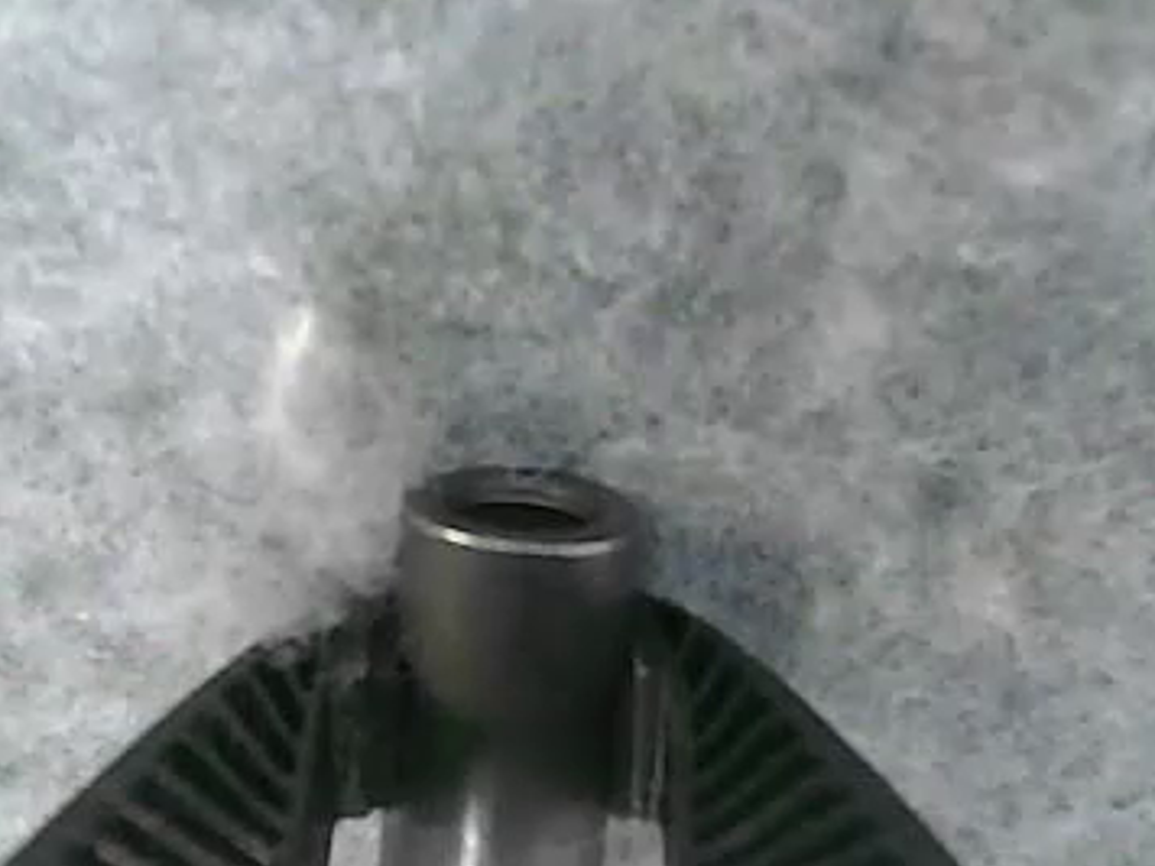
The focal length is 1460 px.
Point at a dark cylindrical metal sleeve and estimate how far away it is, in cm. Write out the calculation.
Position in the image: (520, 559)
Edges: (415, 710), (613, 723)
Apparent span = sqrt((613 - 415)^2 + (723 - 710)^2) = 198 px
Real span: about 1.5 cm
Distance from the camera = focal length * real span / apparent span = 1460 * 1.5 / 198 = 11.1 cm
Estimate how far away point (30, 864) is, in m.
0.090
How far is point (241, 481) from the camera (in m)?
0.118
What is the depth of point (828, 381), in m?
0.113
